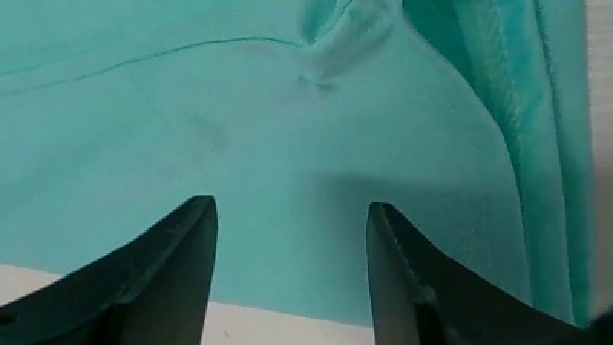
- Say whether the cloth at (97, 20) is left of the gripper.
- Yes
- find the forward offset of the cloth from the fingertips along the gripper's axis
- 0.097 m
